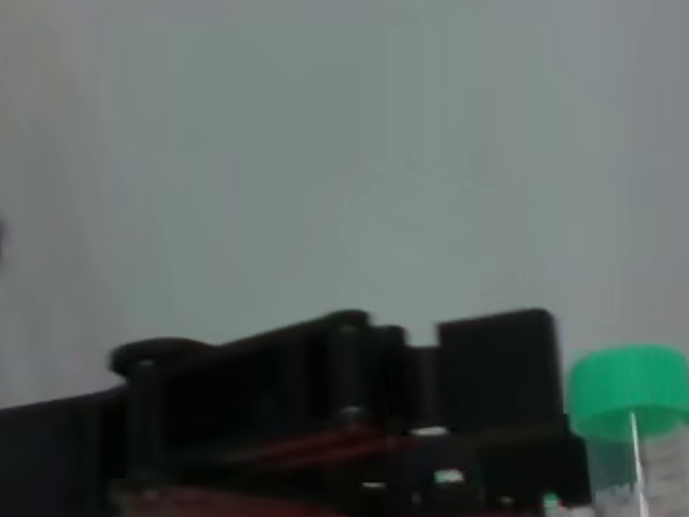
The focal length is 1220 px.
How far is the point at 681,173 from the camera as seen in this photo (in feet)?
2.017

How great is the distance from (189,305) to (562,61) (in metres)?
0.431

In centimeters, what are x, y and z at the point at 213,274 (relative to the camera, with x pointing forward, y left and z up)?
(96.6, 10.3, -1.3)

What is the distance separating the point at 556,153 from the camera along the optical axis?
680 mm

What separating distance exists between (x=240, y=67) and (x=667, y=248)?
405 millimetres

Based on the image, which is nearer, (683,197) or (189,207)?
(683,197)

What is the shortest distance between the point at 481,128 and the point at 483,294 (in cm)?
9.9

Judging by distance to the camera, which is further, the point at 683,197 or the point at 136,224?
the point at 136,224

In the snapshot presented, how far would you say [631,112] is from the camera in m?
0.637

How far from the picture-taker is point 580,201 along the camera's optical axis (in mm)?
669

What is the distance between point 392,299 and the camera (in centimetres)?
79.9

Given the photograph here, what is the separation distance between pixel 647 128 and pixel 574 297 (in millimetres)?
104

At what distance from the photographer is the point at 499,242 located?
71.9 cm

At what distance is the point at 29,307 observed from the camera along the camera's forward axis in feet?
3.992

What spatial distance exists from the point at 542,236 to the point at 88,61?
55.6cm

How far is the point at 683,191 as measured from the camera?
61.4cm

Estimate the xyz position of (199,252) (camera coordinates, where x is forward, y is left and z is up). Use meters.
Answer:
(0.980, 0.115, 0.005)

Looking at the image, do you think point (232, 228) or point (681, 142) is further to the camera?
point (232, 228)

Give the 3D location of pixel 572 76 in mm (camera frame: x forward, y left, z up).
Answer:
(667, -125, 100)

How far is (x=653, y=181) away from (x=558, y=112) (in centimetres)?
7.5

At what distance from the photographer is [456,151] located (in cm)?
74.4
